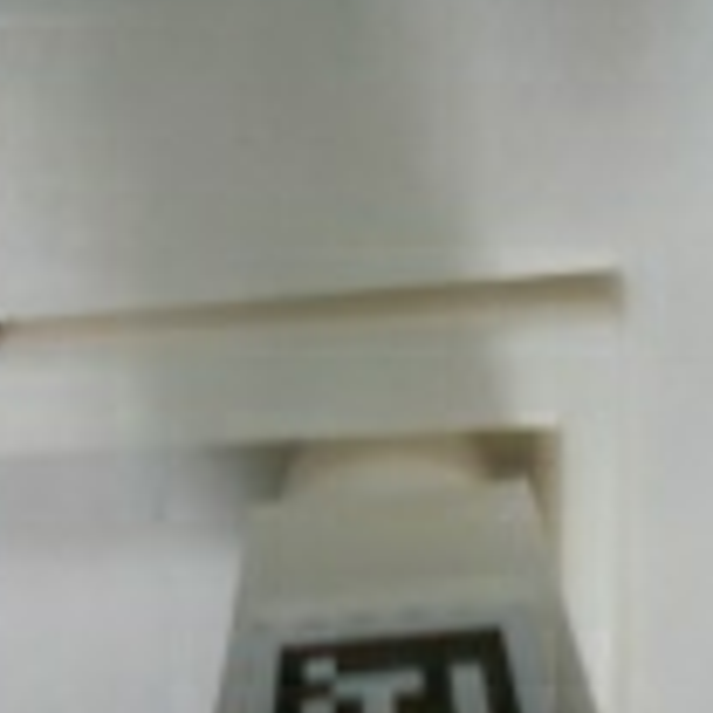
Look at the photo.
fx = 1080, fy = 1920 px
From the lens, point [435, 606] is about 10.2 cm away.
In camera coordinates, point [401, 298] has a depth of 11.5 cm.
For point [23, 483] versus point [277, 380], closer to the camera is point [277, 380].
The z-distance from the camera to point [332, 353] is 11.5 cm.
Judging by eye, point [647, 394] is 11.5 cm from the camera.
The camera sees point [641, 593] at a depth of 11.8 cm.
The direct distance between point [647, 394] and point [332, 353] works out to 3.3 cm.
